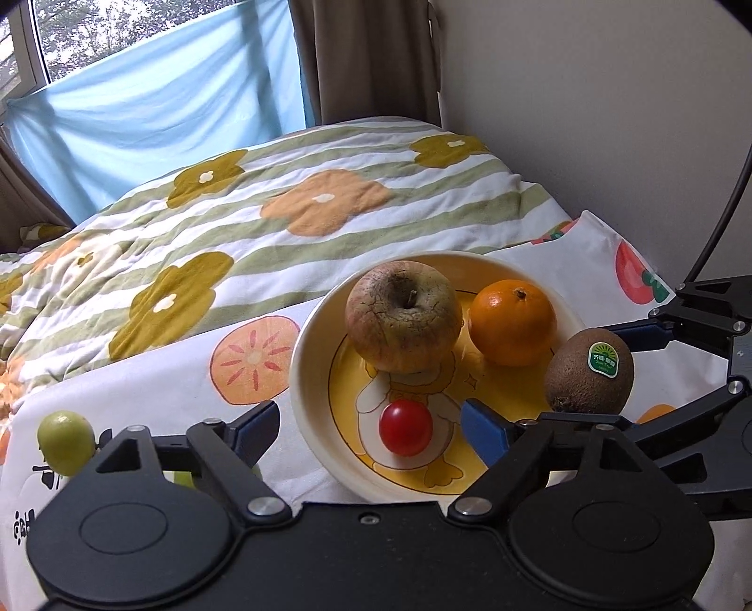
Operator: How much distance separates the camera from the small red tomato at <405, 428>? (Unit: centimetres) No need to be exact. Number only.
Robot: 19
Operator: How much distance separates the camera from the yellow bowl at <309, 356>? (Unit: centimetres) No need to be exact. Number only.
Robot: 23
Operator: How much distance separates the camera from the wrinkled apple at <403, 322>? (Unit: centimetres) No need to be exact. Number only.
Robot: 20
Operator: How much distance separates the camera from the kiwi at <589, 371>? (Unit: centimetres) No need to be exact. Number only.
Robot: 15
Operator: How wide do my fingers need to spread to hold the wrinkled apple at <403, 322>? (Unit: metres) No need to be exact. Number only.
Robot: 0.07
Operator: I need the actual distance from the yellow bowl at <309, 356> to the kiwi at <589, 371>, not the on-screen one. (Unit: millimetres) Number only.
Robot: 168
